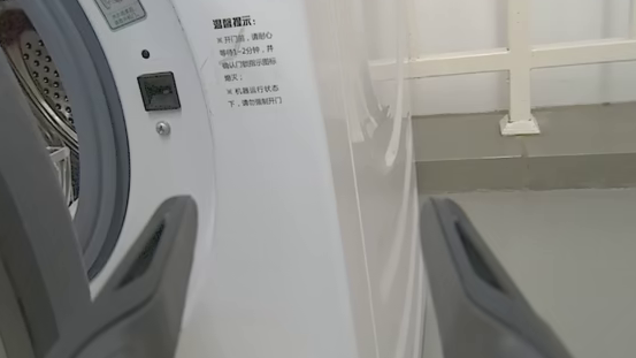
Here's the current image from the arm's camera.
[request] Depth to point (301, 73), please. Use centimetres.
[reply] Looks like 26.4 cm.
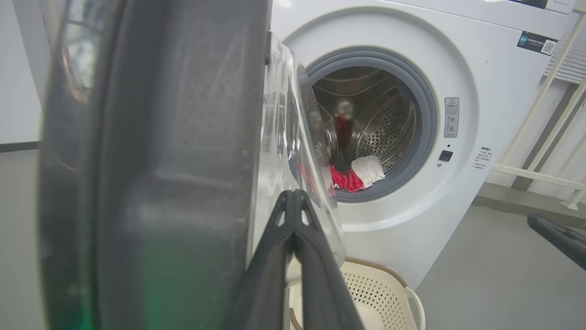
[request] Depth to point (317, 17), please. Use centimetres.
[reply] Looks like 37.6 cm.
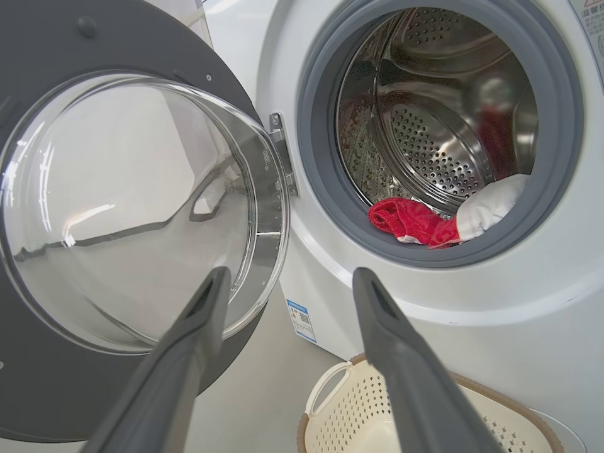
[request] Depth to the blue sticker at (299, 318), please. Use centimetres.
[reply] Looks like 67.5 cm.
